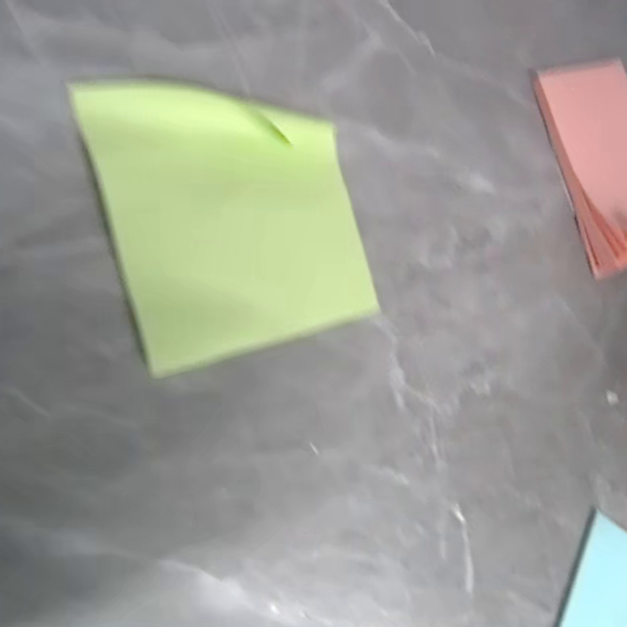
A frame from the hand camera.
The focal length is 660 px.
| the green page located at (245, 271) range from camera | 19.0 cm |
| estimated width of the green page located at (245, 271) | 7.2 cm |
